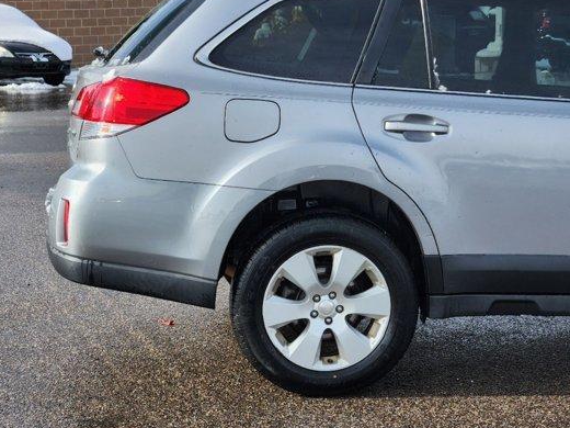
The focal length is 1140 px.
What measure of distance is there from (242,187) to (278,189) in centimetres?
14

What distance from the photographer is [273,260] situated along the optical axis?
4.55 m

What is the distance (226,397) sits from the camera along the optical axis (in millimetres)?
4646

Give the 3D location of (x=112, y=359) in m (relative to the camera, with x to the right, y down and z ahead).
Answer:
(-0.78, 0.66, 5.18)

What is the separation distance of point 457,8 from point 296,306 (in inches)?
55.4

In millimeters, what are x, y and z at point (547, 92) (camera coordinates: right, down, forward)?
(1089, -503, 4692)

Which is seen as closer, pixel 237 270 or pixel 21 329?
pixel 237 270

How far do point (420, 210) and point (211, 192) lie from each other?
84cm

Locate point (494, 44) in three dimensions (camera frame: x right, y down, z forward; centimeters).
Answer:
(87, -70, 469)

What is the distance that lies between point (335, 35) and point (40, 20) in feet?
77.3

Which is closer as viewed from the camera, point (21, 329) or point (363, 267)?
point (363, 267)

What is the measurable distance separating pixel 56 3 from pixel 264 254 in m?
23.8

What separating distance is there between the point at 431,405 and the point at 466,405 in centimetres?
14

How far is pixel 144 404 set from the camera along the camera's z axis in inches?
180

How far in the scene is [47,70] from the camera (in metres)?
21.5

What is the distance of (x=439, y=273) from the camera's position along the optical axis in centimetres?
464

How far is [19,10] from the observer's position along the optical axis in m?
24.7

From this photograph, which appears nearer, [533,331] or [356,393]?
[356,393]

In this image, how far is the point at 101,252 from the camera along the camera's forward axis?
464cm

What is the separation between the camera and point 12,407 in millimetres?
4543

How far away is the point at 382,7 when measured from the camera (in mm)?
4703
